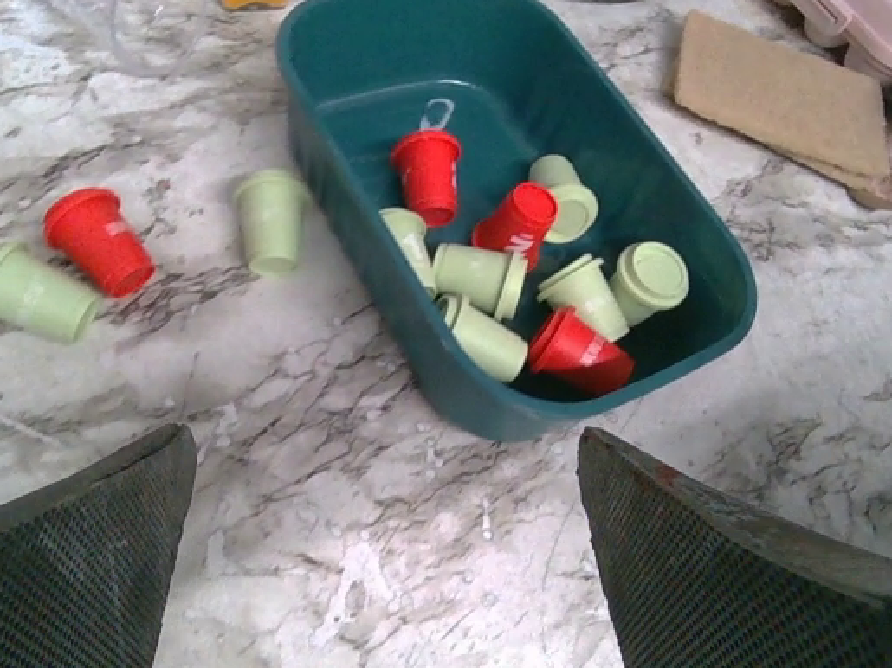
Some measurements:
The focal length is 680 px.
[INFO] remaining stroke from the fingertips to the teal basket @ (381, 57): 29.0 cm.
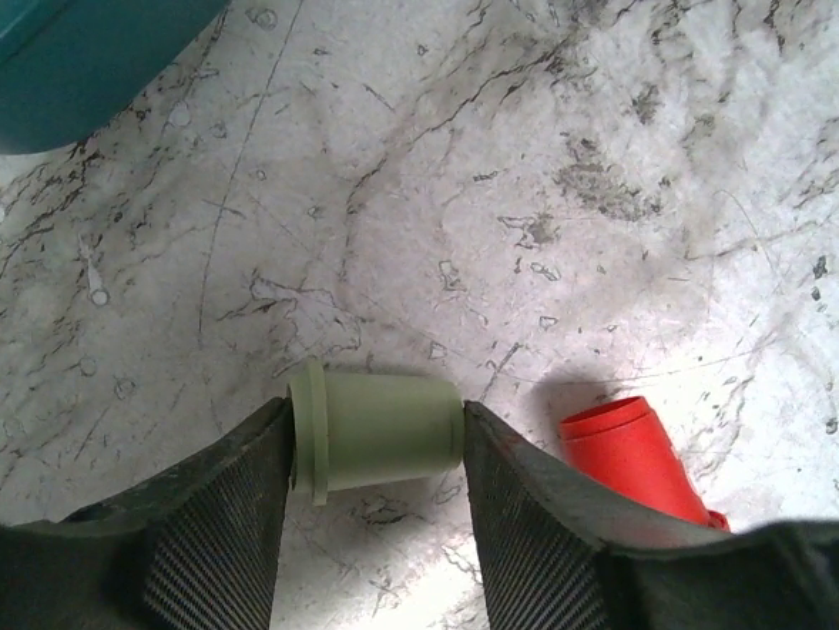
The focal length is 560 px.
[INFO] remaining stroke from the fingertips to the teal basket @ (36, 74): 2.8 cm.
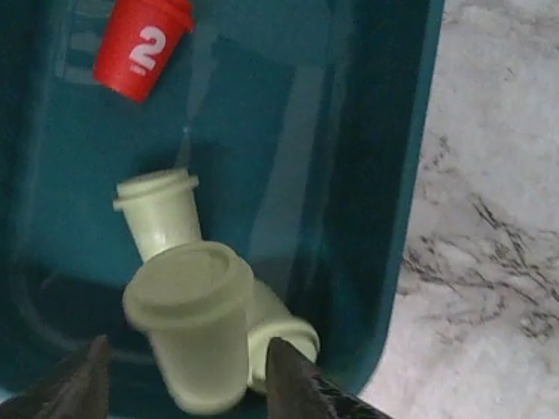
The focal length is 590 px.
[INFO] remaining stroke from the fingertips to the teal basket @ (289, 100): 15.1 cm.
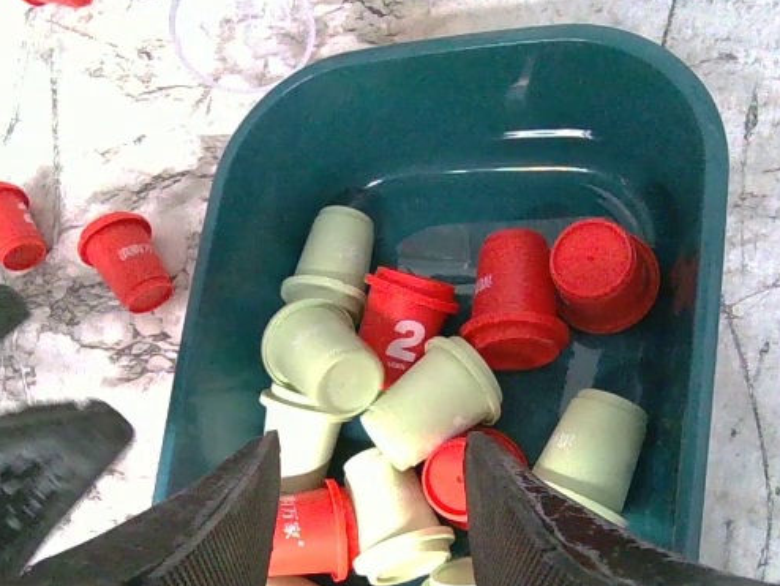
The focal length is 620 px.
[INFO] remaining stroke from the fingertips to the teal basket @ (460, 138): 14.0 cm.
